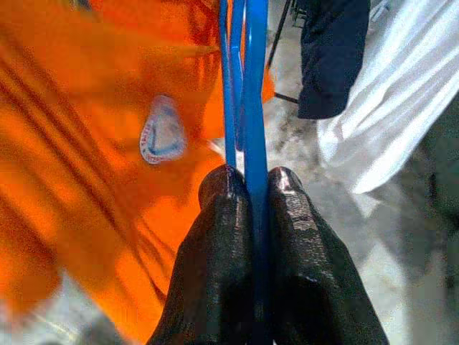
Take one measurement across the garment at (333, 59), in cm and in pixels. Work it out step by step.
True size: about 12.5 cm
Endpoints: (302, 59), (362, 59)
Size in pixels = 362 - 302 = 60 px
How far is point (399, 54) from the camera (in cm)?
59.3
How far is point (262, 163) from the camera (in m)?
0.085
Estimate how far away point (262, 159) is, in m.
0.086
